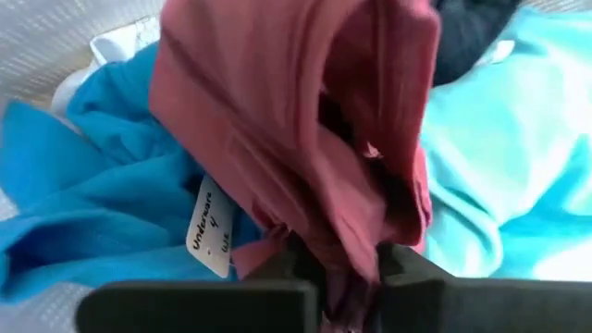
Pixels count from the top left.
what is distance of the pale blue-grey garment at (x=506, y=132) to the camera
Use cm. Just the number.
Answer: 17.0
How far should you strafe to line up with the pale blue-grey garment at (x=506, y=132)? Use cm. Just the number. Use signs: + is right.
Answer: +10.8
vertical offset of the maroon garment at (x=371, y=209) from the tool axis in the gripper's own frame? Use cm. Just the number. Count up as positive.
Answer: +1.5
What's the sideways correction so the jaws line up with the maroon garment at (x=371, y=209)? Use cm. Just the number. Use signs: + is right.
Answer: +1.0
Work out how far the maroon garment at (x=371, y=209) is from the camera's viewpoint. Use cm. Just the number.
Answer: 8.6
